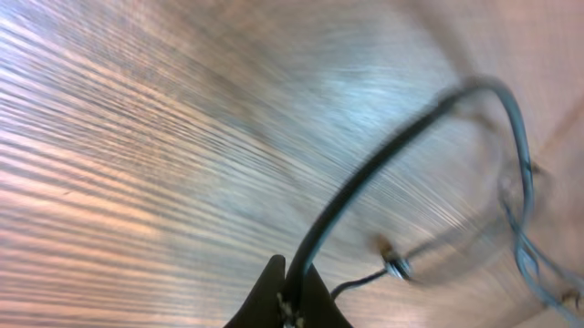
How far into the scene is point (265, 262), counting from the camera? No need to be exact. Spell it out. Nineteen centimetres
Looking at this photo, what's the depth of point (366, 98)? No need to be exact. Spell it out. Thirteen centimetres
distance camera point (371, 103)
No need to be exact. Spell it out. Thirteen centimetres
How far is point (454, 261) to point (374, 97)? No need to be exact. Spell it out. Twenty-five centimetres
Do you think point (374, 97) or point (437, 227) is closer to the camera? Point (374, 97)
